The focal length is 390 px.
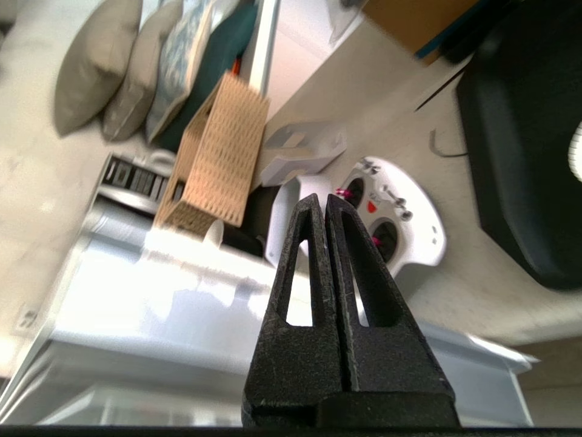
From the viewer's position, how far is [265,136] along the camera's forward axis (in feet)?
3.319

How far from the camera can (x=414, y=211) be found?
385 millimetres

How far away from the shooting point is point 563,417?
3.196 ft

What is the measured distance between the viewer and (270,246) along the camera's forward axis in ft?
2.116

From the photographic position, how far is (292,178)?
701 millimetres

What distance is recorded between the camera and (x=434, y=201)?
457 millimetres

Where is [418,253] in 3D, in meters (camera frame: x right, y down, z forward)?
(0.118, 0.032, 0.361)

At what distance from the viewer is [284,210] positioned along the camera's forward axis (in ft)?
2.232

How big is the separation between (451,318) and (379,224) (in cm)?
11.8

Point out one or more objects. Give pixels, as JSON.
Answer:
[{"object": "white tabletop", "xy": [385, 98]}]

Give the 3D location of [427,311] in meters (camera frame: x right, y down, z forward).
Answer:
(0.145, 0.099, 0.413)

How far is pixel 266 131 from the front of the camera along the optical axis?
1.022m

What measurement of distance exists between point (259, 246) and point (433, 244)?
0.429m
